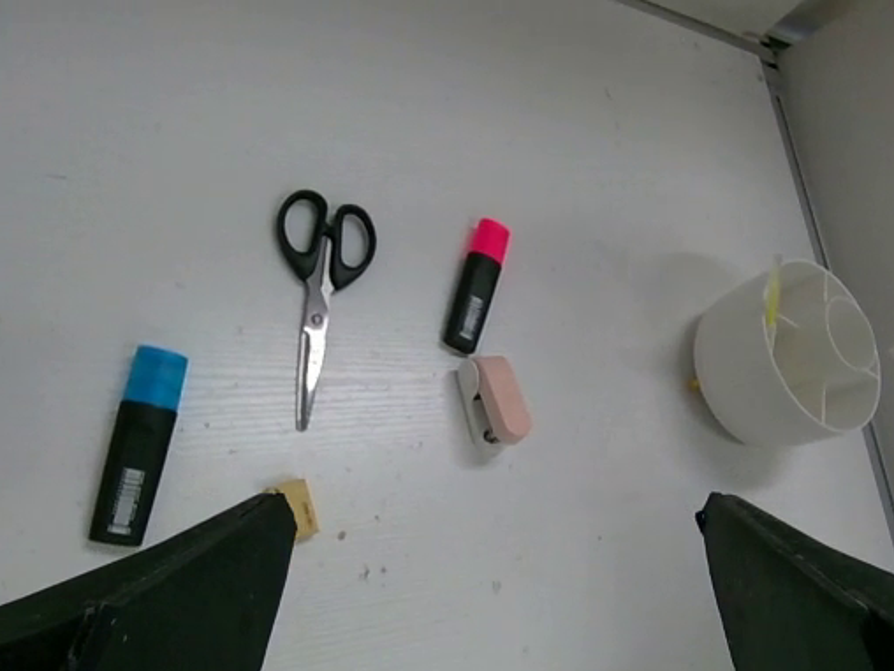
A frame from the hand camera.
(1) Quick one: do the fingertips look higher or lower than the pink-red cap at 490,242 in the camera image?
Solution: Lower.
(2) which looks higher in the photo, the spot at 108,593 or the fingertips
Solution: The fingertips.
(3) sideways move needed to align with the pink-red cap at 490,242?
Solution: 1.8 cm left.
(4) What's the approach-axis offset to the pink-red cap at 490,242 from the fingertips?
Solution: 34.2 cm.
